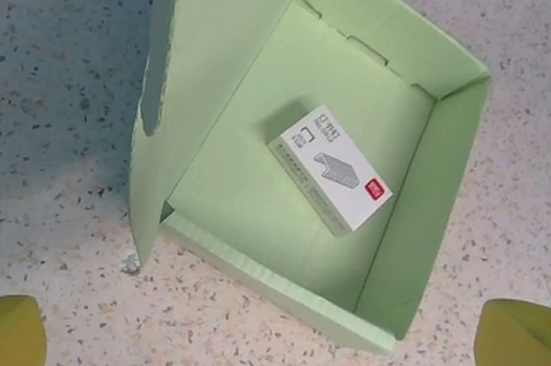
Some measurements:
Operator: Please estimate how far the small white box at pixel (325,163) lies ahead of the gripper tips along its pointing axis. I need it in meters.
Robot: Approx. 0.149 m.
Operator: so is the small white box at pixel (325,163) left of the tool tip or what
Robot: No.
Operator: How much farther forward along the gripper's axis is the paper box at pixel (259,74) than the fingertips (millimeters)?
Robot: I'd say 189 mm.
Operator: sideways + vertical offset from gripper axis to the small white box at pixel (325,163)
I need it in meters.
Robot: The gripper should go 0.030 m to the right and 0.058 m down.
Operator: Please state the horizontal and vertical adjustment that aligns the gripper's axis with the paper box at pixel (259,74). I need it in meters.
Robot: To line the gripper up with the paper box at pixel (259,74) in its own frame, it should move 0.001 m to the left and 0.030 m down.
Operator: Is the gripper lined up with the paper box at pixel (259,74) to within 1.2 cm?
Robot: No.
